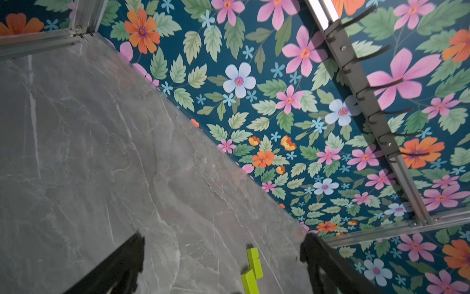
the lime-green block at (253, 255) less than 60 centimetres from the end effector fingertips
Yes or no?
yes
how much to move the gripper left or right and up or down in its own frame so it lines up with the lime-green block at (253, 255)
6.6 centimetres right and 32.3 centimetres down
